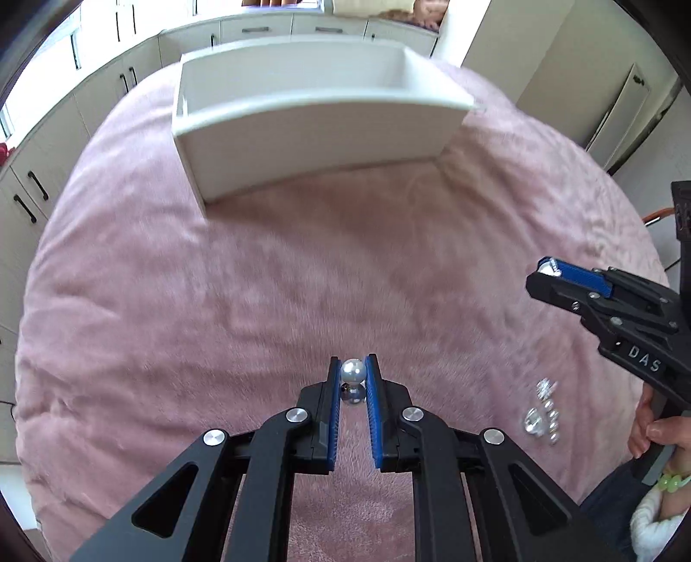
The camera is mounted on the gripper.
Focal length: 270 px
Identify the one closer to the camera: the pearl earring at column 353, row 370 or the pink blanket at column 258, row 302.
1) the pearl earring 2) the pink blanket
1)
Report the depth difference of the white box at column 311, row 134 with respect to point column 217, row 149. No need to be exact.
3cm
I need the actual distance from the pearl earring at column 353, row 370 to point column 388, row 294, not the on-screen one.
1) 20cm 2) 11cm 3) 6cm 4) 37cm
2)
Point column 417, row 397 is how far from the camera?
1) 18cm 2) 34cm
1)
